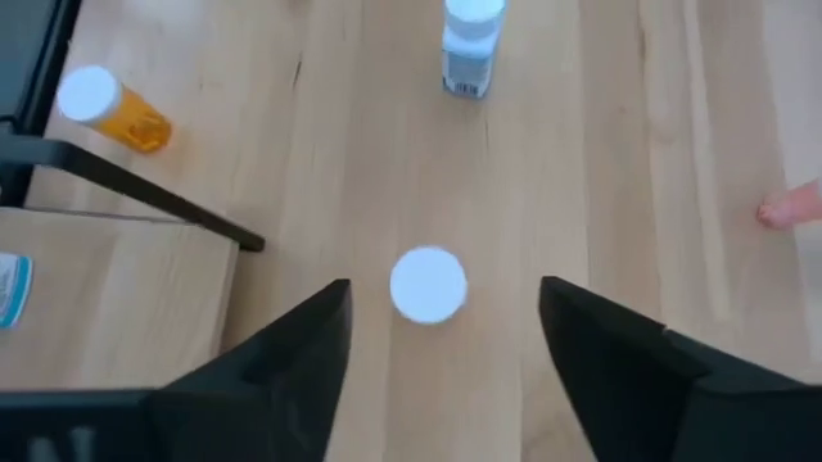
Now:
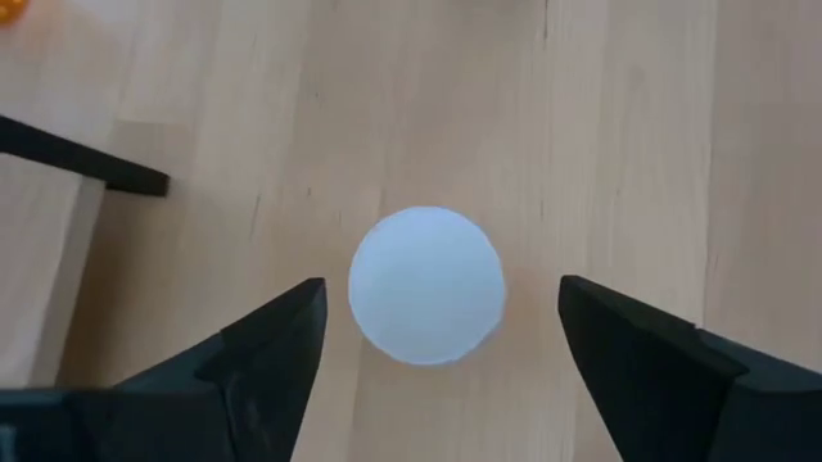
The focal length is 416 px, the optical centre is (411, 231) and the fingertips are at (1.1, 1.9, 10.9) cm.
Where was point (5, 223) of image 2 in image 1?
[190, 270]
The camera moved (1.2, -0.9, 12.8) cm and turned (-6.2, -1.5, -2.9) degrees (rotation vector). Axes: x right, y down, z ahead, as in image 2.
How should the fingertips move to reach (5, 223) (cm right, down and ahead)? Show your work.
Same point in image 1: (190, 270)
Lens distortion: small
Without the rotation = (190, 270) rotated by (6.2, 1.5, 2.9) degrees = (204, 214)
Shift in x = 204 - 5 = 199 px
Pixels from centre = 204 - 411 = -207 px
Depth = (focal length * move right - pixels from centre * move ahead) / shift = (416 * 1.2 - (-207) * 12.8) / 199 = (499.2 - (-2649.6)) / 199 = 3148.8 / 199 = 15.8 cm
Right of the camera ≈ -15.6 cm
Down from the camera ≈ -0.3 cm
From the fingertips = (right, down, depth) - fingertips = (-15.6, -0.3, 15.8) - (1.1, 1.9, 10.9) = (-16.7, -2.2, 4.9) cm
Would closing now pinch that exact spot? no
